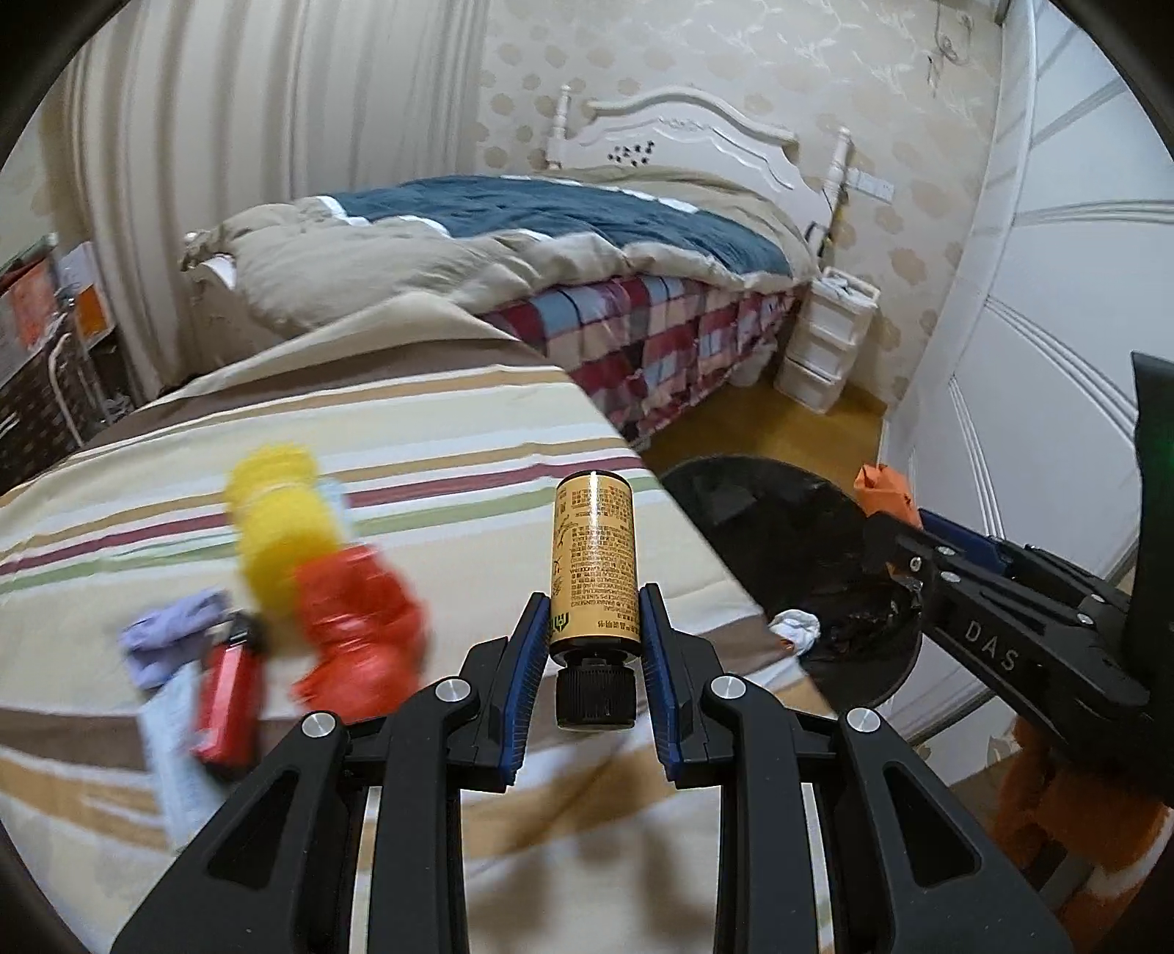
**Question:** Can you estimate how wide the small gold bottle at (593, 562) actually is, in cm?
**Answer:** Approximately 2.2cm.

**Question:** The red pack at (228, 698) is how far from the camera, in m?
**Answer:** It's 0.113m away.

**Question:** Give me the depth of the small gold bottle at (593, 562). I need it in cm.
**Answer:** Roughly 11.4cm.

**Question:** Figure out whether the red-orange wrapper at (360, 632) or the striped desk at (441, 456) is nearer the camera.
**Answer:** The red-orange wrapper.

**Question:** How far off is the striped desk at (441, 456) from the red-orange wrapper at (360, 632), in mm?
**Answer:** About 139mm.

